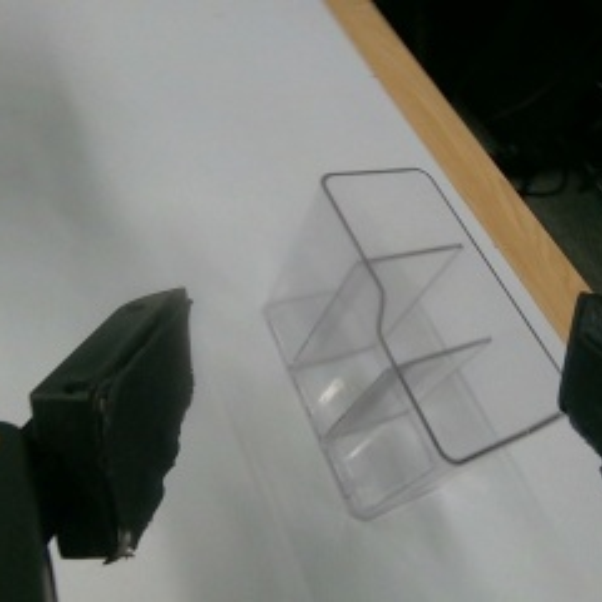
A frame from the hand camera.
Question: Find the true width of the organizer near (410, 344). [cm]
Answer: The organizer near (410, 344): about 11.3 cm.

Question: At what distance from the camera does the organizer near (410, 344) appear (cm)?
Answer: Its depth is about 26.4 cm.

